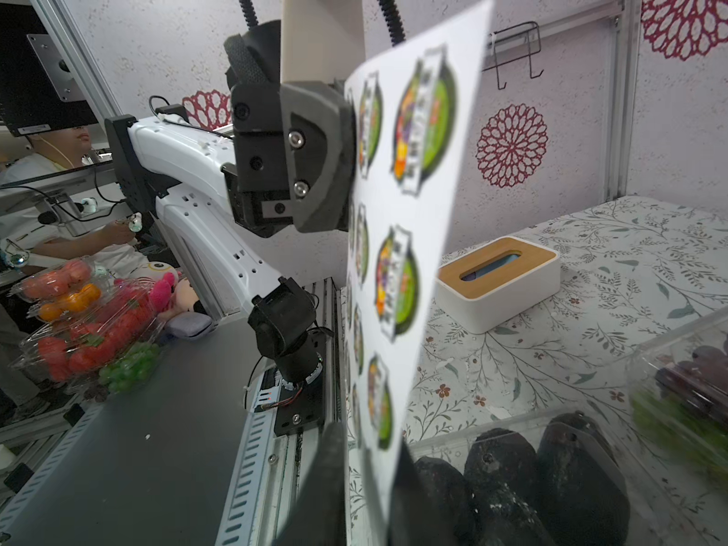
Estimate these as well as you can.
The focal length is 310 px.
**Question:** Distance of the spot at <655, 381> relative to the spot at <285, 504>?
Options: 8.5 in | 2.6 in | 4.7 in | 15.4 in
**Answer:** 15.4 in

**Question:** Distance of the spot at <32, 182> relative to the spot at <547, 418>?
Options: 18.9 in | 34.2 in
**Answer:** 34.2 in

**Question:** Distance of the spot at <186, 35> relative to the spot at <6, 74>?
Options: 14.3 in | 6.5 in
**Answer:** 14.3 in

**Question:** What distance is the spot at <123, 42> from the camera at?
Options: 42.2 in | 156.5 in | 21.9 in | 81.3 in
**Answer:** 21.9 in

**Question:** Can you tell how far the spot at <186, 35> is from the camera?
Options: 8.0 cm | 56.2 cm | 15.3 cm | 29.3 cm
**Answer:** 56.2 cm

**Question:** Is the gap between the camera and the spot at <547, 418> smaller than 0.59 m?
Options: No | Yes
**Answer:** Yes

